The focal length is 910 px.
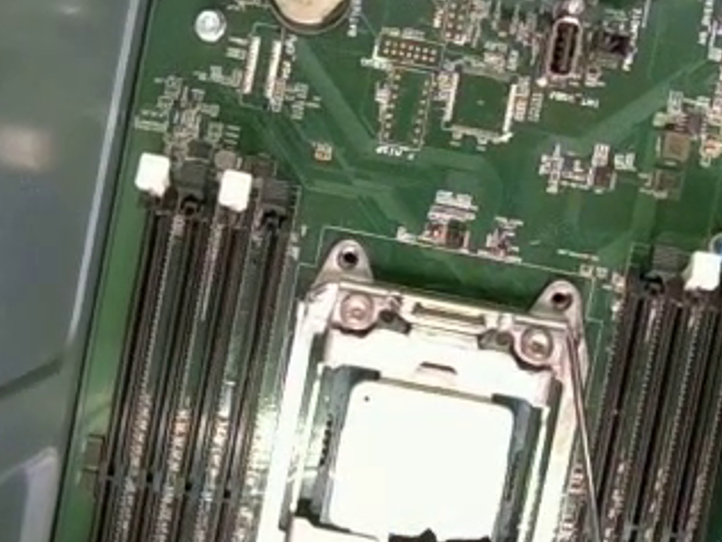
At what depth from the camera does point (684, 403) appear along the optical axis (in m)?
0.230

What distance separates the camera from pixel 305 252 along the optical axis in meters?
0.235

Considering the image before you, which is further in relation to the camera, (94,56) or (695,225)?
(695,225)

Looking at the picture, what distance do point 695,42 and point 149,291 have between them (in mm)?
154

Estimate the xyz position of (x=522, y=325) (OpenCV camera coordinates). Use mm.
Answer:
(41, 14, 229)

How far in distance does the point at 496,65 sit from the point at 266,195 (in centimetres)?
6.8

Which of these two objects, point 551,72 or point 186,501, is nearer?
point 551,72

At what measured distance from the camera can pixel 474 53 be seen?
229mm

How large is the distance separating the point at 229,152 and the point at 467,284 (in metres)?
0.070

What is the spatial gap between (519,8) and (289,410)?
11.9cm

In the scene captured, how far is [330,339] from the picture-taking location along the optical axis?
231mm

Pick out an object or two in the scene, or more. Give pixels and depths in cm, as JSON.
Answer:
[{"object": "cpu cover", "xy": [442, 339], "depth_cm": 23.0}, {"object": "lever", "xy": [592, 511], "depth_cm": 23.2}]

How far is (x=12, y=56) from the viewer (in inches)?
6.59

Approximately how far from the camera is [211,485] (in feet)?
0.786

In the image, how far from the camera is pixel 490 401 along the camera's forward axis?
0.230 metres

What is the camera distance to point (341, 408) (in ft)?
0.767

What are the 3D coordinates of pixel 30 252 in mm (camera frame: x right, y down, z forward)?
(-71, -4, 197)
